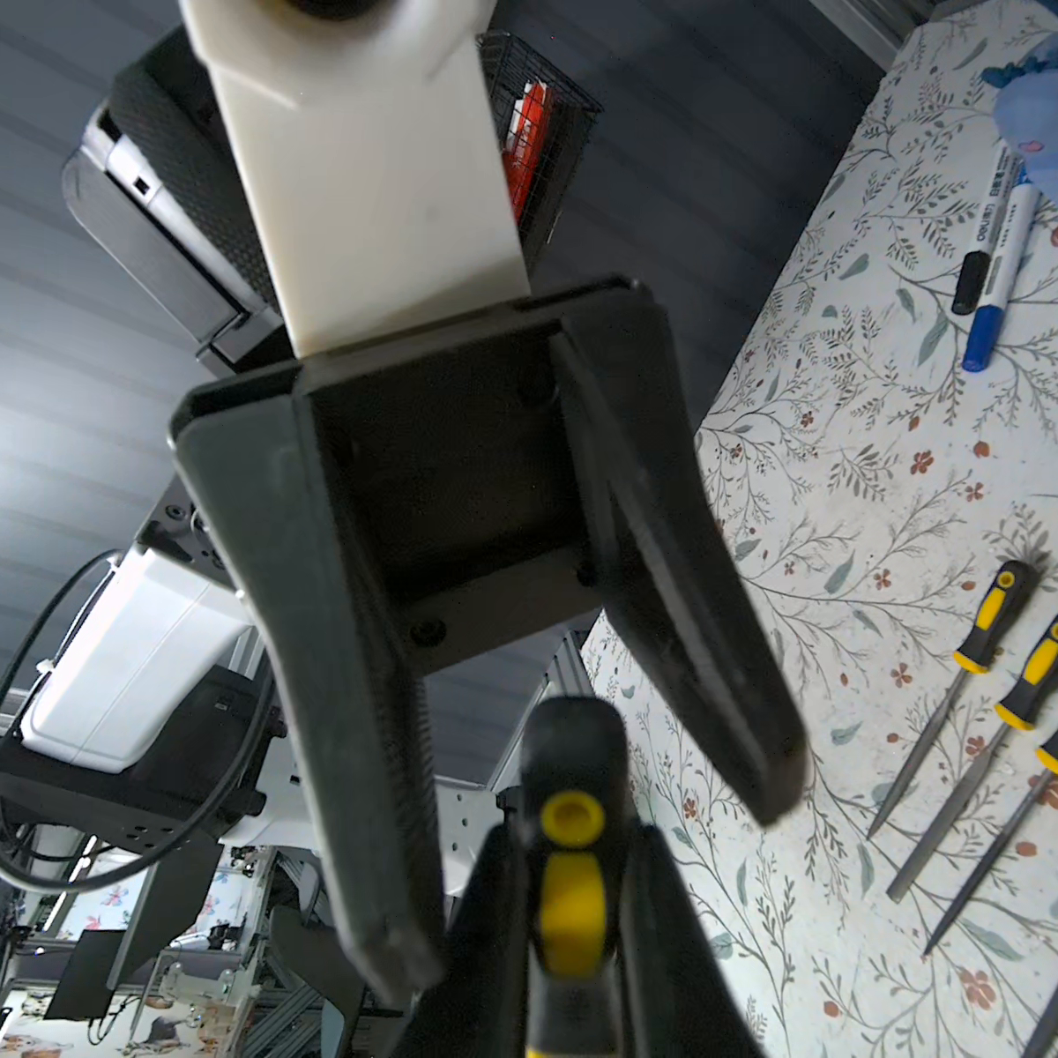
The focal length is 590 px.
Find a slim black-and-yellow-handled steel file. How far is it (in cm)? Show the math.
Position in the image: (1010, 589)
Edge pixels: (866, 835), (1026, 563)
Size in the image = √((1026 - 866)² + (835 - 563)²) = 316 px
True size ≈ 17.3 cm
Depth = focal length · true size / size in the image = 590 · 17.3 / 316 = 32.3 cm
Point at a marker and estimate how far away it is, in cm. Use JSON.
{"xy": [1010, 262], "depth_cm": 38.1}
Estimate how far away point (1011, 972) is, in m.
0.276
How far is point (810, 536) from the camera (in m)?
0.477
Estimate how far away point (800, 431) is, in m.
0.527
